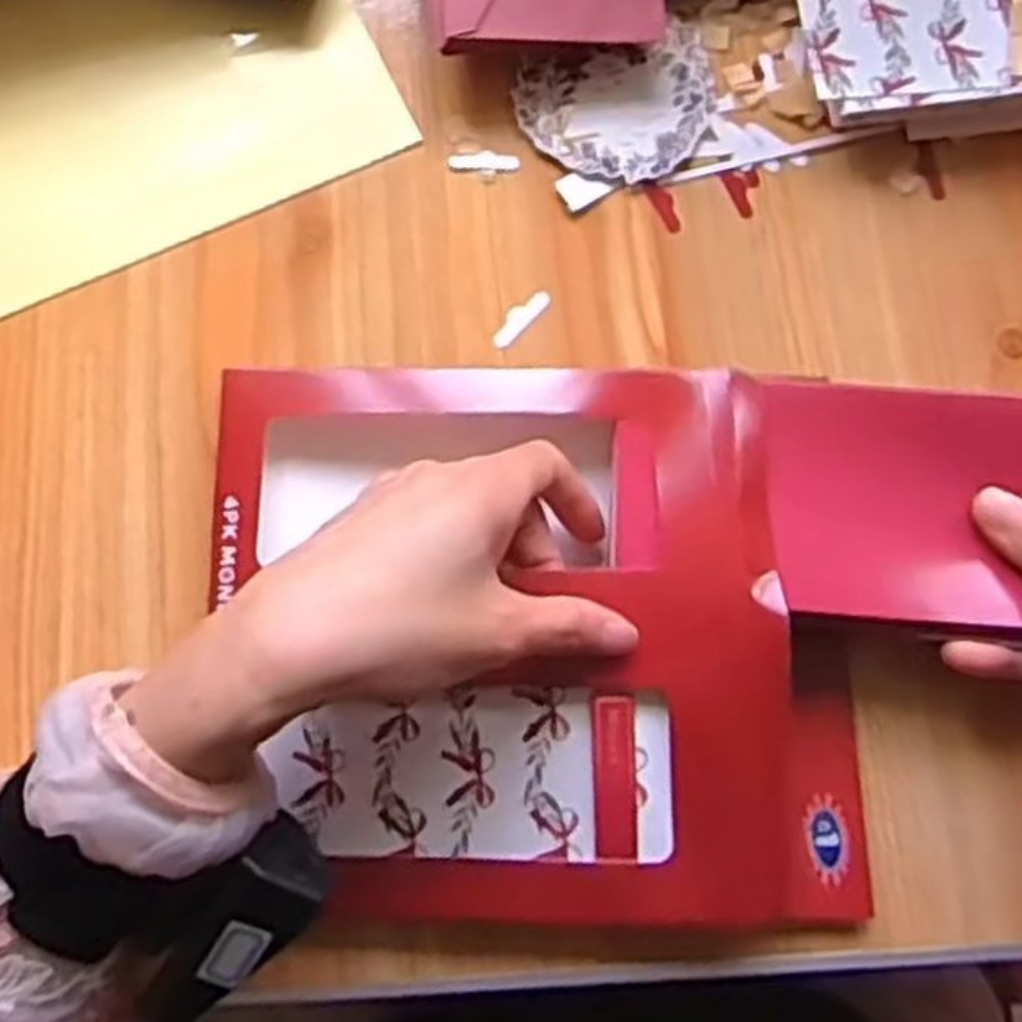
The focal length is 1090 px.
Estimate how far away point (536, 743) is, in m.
0.38
